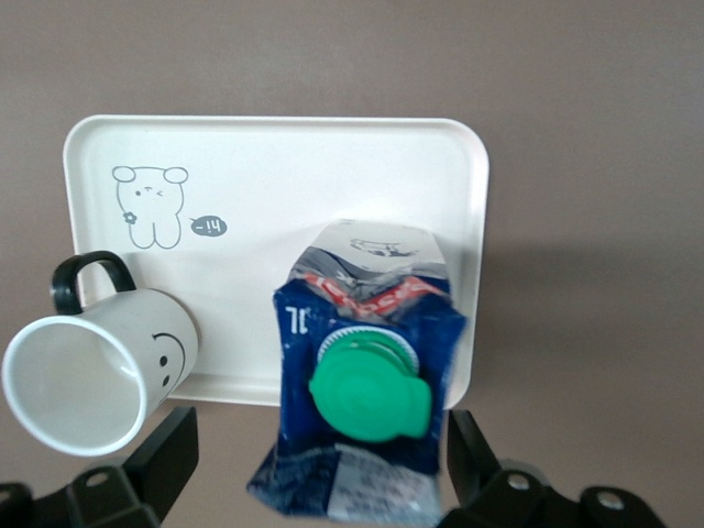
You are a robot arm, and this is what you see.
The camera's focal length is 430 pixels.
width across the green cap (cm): 3
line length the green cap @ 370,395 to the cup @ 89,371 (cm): 28
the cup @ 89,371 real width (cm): 9
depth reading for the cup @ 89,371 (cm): 31
